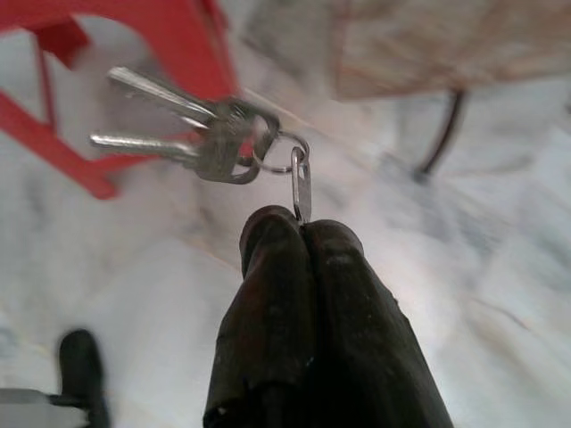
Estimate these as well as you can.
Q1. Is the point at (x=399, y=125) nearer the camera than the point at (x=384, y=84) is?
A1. no

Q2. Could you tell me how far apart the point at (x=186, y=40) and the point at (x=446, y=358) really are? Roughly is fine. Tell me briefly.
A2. 634 mm or so.

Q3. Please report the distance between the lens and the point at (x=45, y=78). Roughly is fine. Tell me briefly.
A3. About 648 mm from the camera.

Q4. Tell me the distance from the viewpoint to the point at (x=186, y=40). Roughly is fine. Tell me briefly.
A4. Close to 383 mm.

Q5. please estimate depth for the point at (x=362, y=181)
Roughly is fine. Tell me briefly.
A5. I'd say 688 mm.

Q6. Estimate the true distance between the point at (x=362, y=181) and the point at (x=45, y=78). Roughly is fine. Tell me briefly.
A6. That's roughly 605 mm.

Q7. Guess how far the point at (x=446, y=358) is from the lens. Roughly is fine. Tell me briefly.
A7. Looks like 622 mm.

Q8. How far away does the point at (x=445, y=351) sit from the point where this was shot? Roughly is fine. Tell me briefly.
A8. 624 mm.

